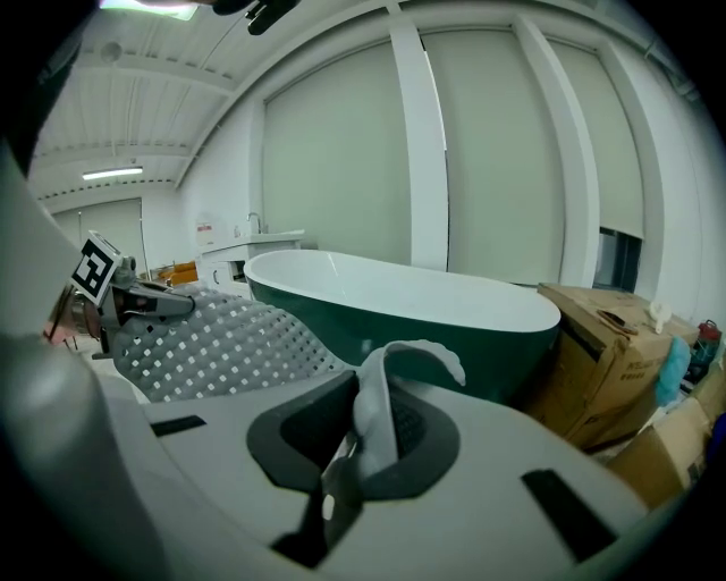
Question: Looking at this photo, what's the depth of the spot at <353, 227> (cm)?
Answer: Approx. 122.2 centimeters

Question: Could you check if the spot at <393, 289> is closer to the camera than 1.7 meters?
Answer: Yep

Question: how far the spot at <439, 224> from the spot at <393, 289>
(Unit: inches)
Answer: Approx. 17.7 inches

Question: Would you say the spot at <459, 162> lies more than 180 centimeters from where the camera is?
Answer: Nope

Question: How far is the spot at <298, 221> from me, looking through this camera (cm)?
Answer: Approx. 143.1 centimeters

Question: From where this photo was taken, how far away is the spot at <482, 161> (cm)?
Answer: Approx. 75.4 centimeters

